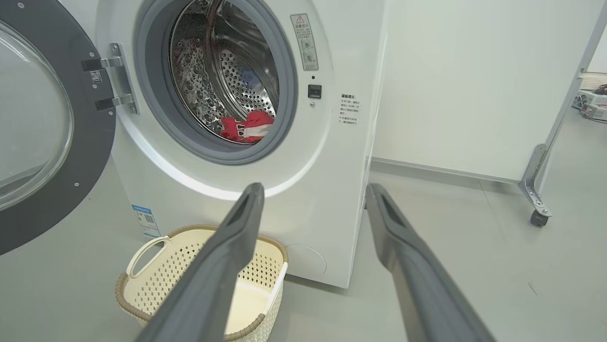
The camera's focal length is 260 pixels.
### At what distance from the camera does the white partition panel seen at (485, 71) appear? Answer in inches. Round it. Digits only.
31

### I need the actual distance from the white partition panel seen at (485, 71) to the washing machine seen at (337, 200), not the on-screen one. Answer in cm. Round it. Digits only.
69

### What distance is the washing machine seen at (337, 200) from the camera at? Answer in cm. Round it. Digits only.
47

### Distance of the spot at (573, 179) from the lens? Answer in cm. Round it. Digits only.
107

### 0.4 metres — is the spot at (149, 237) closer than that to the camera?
No

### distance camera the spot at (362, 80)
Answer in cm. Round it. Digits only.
36

